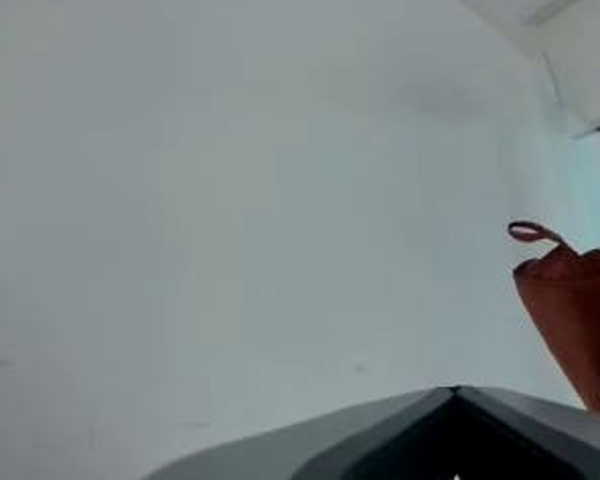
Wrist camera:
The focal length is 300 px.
the surface at (266, 43) depth from viewpoint	26.2 inches
the surface at (517, 156) depth from viewpoint	35.6 inches
the surface at (499, 349) camera depth	25.5 inches
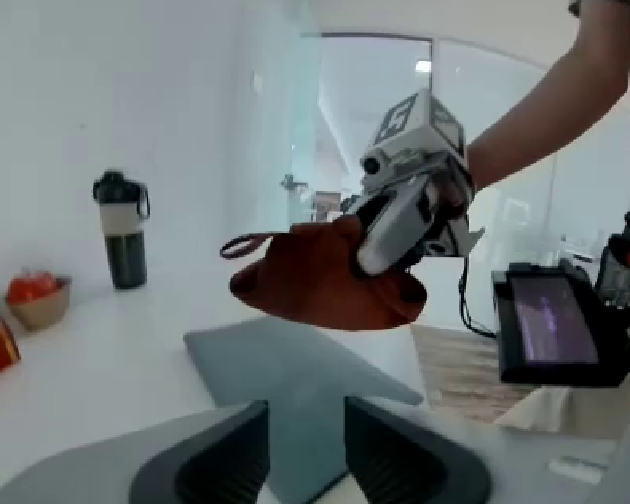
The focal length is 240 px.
the surface at (310, 433) depth from viewpoint	6.1 inches
the surface at (330, 297) depth from viewpoint	6.6 inches
the surface at (455, 318) camera depth	80.6 inches
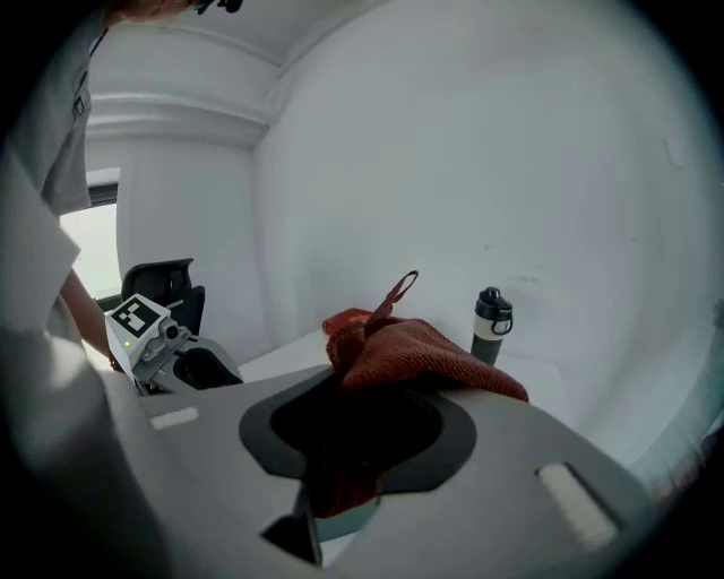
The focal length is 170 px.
the surface at (493, 239) depth from viewpoint	16.0 inches
the surface at (355, 160) depth from viewpoint	23.9 inches
the surface at (251, 223) camera depth	50.7 inches
